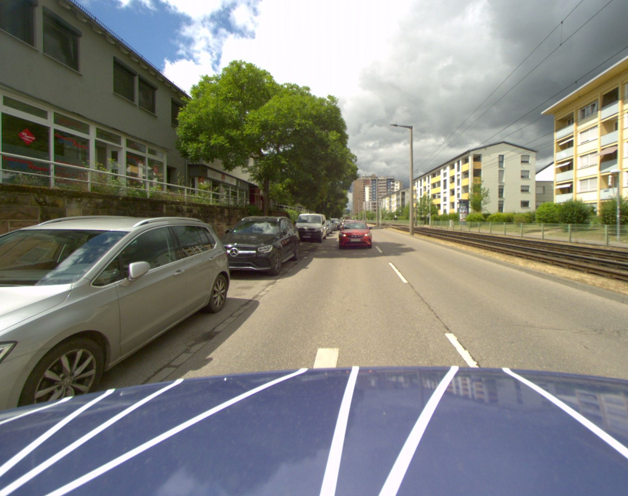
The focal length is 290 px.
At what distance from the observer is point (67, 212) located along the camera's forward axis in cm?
557

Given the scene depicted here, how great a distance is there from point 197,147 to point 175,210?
4.02 m

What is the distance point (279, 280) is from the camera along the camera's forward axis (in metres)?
8.48

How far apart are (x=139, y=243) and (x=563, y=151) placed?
141 ft

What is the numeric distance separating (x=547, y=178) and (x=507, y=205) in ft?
44.7

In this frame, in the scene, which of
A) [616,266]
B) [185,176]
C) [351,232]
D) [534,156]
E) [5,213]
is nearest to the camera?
[5,213]

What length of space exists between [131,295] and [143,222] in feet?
15.1

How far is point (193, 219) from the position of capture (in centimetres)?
929

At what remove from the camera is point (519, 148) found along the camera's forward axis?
46.0 meters

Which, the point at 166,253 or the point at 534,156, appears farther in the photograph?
the point at 534,156

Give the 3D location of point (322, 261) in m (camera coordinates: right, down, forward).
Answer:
(0.43, 0.51, 11.63)

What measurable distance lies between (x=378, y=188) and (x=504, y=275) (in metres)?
50.0

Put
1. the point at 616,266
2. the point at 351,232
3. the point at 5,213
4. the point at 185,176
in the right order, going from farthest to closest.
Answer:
the point at 185,176 > the point at 351,232 > the point at 616,266 > the point at 5,213

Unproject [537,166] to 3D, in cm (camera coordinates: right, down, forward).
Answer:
(4019, -1432, 4612)

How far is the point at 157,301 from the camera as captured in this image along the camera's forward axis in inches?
144

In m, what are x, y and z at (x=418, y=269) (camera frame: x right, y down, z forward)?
(3.33, 0.65, 8.88)

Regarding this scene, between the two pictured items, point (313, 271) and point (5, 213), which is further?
point (313, 271)

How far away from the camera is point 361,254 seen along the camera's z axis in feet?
42.5

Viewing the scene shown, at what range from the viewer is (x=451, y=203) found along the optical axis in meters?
58.4

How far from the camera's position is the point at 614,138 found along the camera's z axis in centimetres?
2257

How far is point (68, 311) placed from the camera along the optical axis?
9.09ft

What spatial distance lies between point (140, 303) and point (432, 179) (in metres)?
77.1

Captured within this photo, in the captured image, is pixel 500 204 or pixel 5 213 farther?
pixel 500 204
